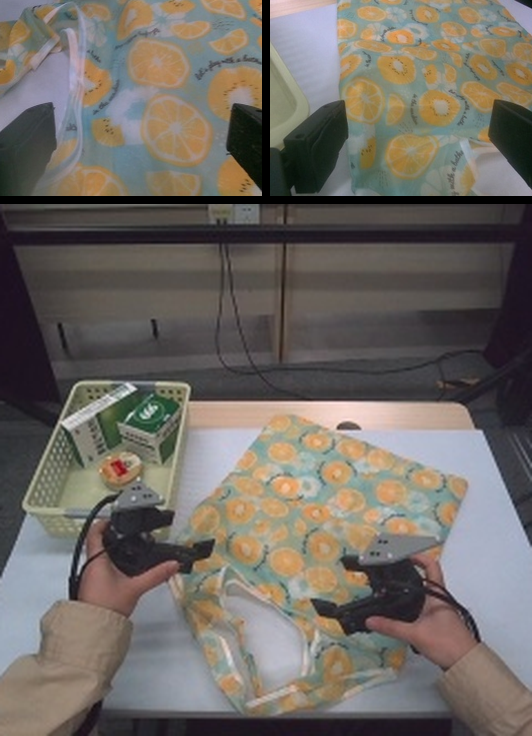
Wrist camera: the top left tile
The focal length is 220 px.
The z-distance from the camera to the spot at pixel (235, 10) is 20.5 cm.
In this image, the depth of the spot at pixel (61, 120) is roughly 16.8 cm.
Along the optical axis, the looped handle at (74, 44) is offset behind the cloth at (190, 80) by 4.8 cm.
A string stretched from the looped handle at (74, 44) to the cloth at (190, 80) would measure 11.8 cm.
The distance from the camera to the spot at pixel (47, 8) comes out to 23.0 cm.
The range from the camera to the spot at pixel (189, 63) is 17.5 cm.
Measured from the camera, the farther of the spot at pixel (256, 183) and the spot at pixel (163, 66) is the spot at pixel (163, 66).
